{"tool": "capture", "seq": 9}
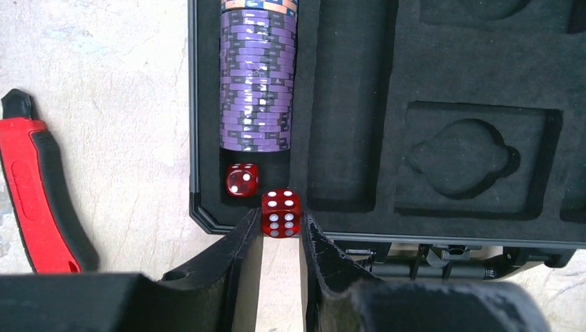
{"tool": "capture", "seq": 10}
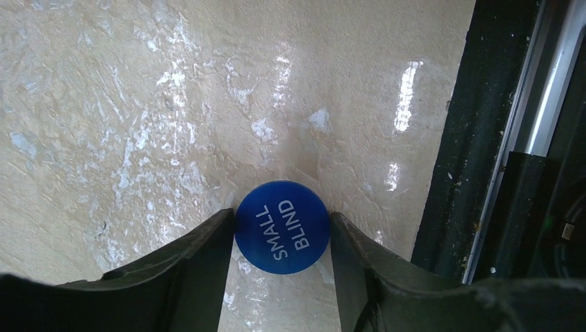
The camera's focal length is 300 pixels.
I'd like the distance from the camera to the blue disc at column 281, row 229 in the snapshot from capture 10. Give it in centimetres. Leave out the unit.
14.3
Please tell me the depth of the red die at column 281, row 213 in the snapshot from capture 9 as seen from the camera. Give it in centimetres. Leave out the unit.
13.9
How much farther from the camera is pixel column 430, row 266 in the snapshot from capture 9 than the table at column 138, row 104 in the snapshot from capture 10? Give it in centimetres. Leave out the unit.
7.7
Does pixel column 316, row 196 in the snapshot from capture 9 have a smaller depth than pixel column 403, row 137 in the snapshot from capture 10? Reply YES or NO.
NO
